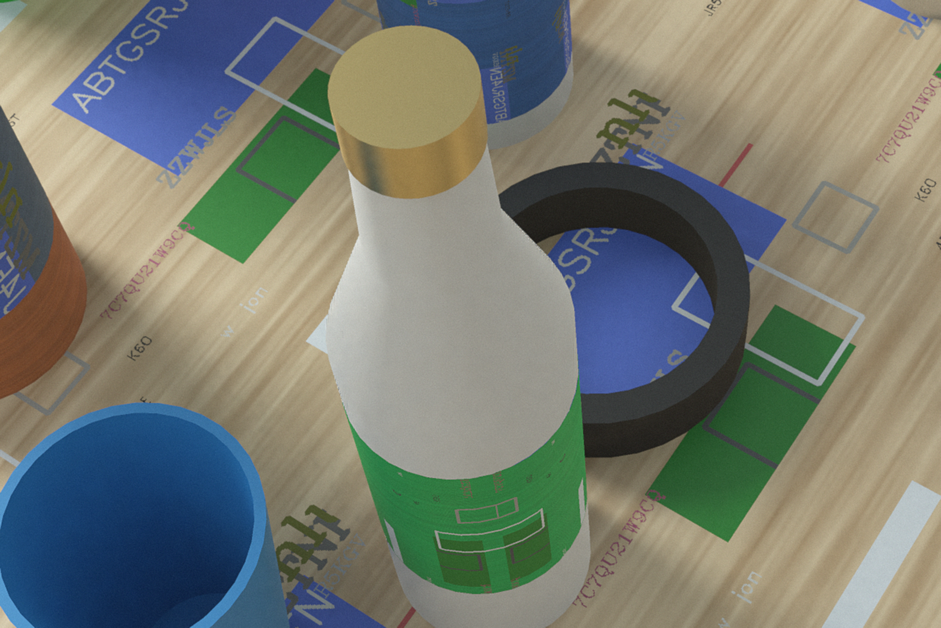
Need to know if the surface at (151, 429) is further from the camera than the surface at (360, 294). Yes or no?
Yes
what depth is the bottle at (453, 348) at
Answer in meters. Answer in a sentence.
The depth is 0.393 m.
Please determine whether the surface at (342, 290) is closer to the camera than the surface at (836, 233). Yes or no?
Yes
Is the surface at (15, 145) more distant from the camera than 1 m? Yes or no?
No
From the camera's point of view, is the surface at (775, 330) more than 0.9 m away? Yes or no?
No
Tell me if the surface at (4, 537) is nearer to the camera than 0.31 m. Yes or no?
No
